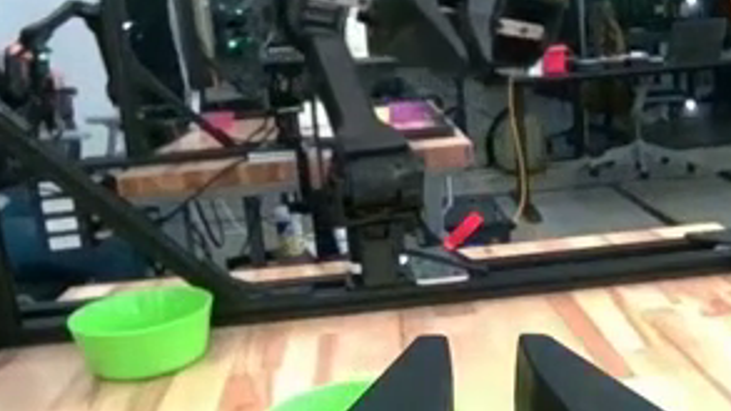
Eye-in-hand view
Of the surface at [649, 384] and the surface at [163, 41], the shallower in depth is the surface at [649, 384].
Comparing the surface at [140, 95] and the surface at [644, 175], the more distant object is the surface at [644, 175].
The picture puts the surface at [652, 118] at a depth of 4.31 metres.
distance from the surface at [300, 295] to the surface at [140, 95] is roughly 1.52 metres
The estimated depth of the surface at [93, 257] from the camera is 1.80 metres.
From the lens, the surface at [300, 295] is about 0.78 metres away.
